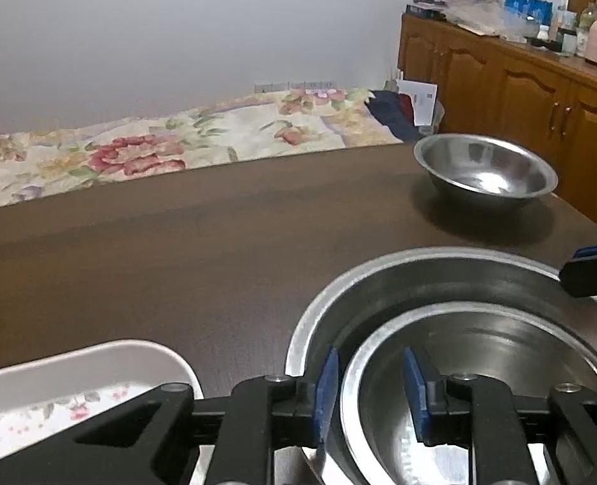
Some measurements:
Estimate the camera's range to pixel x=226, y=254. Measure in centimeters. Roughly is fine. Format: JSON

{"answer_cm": 33}

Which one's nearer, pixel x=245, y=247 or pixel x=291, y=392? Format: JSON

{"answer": "pixel x=291, y=392"}

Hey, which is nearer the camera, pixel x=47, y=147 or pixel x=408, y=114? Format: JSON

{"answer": "pixel x=47, y=147"}

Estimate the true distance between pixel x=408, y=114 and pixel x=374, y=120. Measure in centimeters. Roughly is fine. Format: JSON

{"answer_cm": 17}

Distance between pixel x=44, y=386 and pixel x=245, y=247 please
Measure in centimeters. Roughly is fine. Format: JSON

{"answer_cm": 17}

